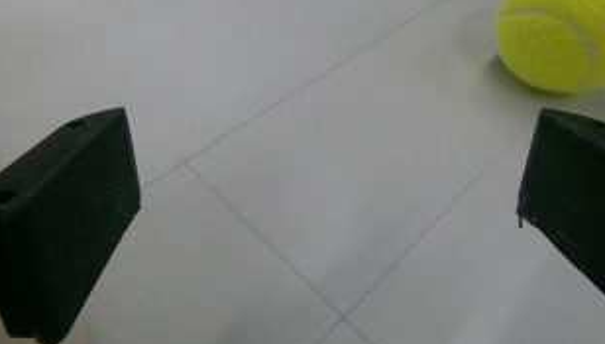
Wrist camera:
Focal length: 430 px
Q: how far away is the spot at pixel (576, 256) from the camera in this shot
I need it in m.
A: roughly 0.079 m
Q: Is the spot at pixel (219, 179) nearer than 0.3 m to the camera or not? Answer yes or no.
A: yes
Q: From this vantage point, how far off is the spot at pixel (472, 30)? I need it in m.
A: roughly 0.248 m
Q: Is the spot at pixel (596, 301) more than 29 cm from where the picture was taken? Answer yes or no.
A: no
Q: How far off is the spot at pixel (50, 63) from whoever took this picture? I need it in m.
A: roughly 0.216 m
